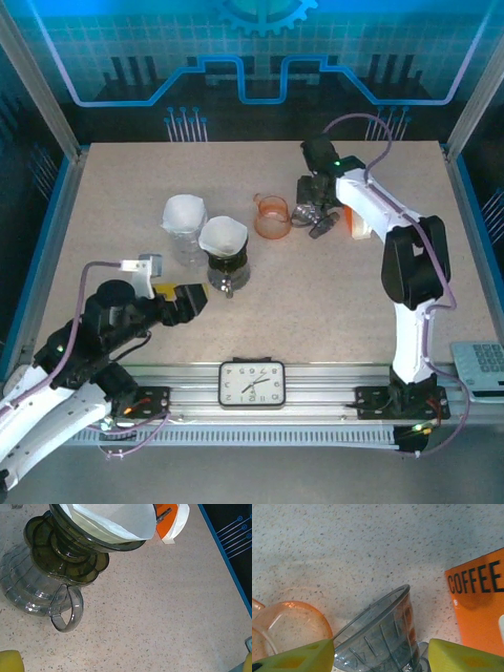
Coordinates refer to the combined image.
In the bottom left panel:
(1) How far must the jaws travel forward to reach the level of the dark dripper seen at (64,542)?
Solution: 139 mm.
(2) to point at the dark dripper seen at (64,542) how must the gripper move in left right and up down
Solution: 66 mm left / 9 mm up.
